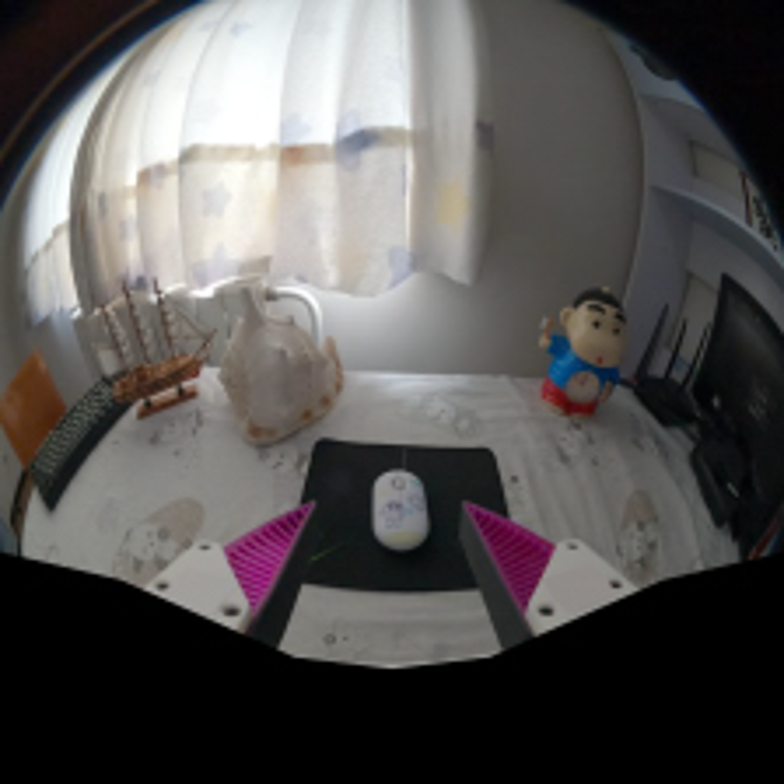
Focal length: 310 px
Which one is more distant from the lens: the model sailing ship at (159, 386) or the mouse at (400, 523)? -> When the model sailing ship at (159, 386) and the mouse at (400, 523) are compared by camera distance, the farther is the model sailing ship.
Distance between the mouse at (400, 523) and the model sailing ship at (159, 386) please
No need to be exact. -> The estimated distance from the model sailing ship at (159, 386) to the mouse at (400, 523) is 43 centimetres.
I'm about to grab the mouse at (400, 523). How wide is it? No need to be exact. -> To fit around the mouse at (400, 523), the fingers should spread 6 centimetres.
